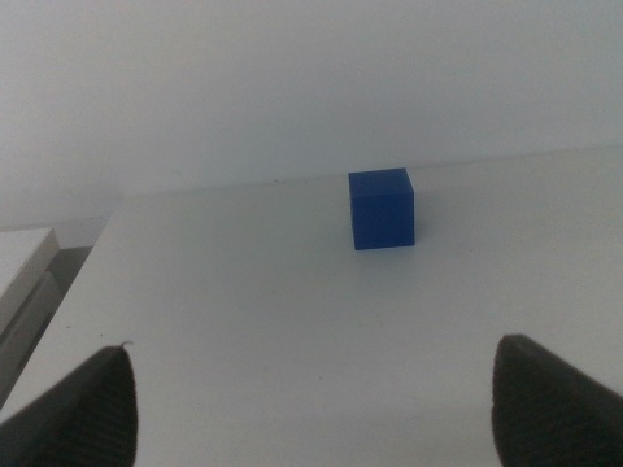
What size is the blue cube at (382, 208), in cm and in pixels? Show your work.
True span ≈ 6.7 cm
Edge pixels: (379, 170), (386, 246)
Span in pixels = √((386 − 379)² + (246 − 170)²) = 76 px
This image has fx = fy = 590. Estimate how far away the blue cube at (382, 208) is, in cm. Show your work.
Distance = focal length × true span ÷ span in pixels = 590 × 6.7 ÷ 76 = 52.0 cm
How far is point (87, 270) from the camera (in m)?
0.544
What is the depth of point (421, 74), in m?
0.598
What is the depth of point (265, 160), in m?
0.646
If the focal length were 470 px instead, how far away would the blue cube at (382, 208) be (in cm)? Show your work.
Distance = focal length × true span ÷ span in pixels = 470 × 6.7 ÷ 76 = 41.4 cm
